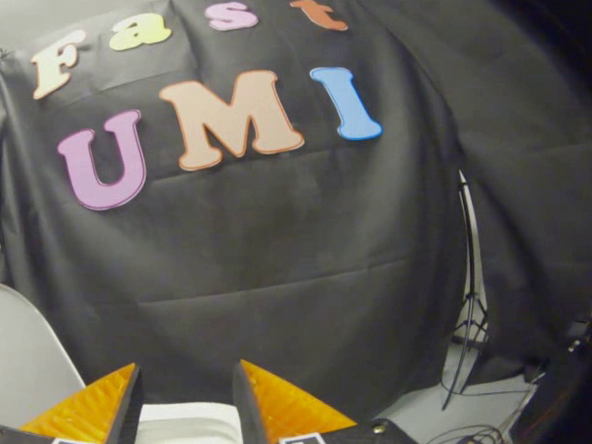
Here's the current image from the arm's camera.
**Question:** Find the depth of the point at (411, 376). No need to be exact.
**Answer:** I'd estimate 85 cm.

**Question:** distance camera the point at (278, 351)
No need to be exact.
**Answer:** I'd say 75 cm.

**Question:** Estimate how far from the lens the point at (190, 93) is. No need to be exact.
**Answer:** Its depth is about 79 cm.

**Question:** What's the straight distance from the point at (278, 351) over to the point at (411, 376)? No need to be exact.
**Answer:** Roughly 51 cm.

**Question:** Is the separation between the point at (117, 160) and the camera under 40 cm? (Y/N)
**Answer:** N

